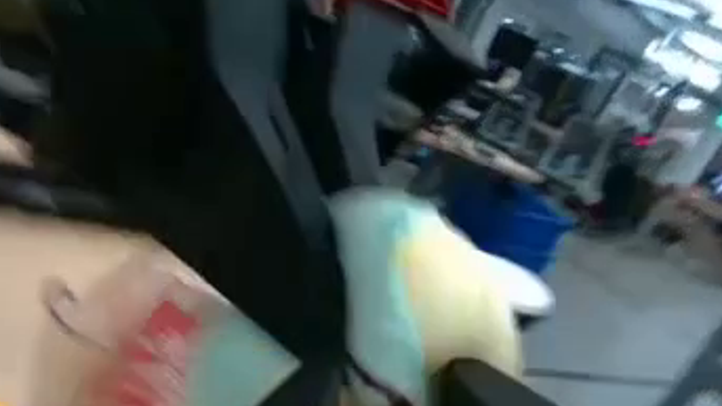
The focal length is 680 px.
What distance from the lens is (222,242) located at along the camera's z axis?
0.130 m

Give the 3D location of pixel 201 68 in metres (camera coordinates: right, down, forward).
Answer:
(-0.030, -0.025, 0.128)

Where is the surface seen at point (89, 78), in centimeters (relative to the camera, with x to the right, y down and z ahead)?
(-5.2, -2.4, 12.9)

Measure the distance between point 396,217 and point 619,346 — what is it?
383.3cm

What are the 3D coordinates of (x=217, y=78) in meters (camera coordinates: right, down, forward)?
(-0.026, -0.023, 0.126)

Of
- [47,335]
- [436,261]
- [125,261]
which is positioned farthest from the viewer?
[125,261]

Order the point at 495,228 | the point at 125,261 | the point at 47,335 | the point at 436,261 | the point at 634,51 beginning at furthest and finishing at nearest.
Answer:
the point at 634,51 → the point at 495,228 → the point at 125,261 → the point at 47,335 → the point at 436,261

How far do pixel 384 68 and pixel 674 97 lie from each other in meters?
5.324

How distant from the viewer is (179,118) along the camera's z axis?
0.133 metres

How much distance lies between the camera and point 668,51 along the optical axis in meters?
4.922

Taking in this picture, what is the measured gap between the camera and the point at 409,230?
4.72 inches

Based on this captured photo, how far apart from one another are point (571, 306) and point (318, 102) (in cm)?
395.9

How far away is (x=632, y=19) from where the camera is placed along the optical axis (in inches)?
195.29

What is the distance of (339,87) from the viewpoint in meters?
0.154

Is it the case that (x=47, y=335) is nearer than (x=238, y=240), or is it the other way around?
(x=238, y=240)

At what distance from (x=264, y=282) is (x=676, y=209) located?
5421 mm

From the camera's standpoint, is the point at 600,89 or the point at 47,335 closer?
the point at 47,335

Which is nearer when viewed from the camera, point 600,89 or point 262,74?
point 262,74

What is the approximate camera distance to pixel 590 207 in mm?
5277

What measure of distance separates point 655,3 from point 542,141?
1.175 m

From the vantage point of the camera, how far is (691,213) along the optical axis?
16.444 ft

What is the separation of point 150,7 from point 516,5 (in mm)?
5276

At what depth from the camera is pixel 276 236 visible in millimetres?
124
